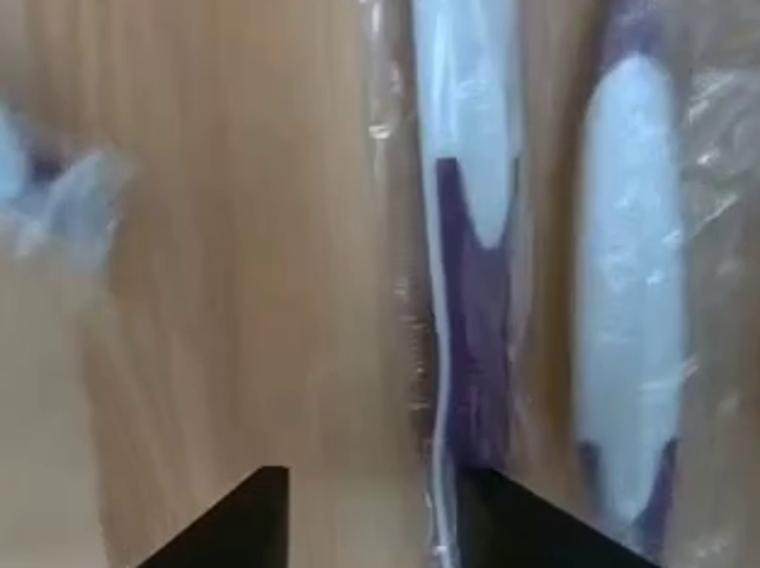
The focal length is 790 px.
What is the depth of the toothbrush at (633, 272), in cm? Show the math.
True size ≈ 1.5 cm
Opposite edges: (576, 271), (683, 273)
Size in pixels = √((683 − 576)² + (273 − 271)²) = 107 px
Depth = focal length × true size / size in pixels = 790 × 1.5 / 107 = 11.1 cm
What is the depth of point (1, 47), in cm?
10.0
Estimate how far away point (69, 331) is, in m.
0.110
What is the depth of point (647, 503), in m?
0.119
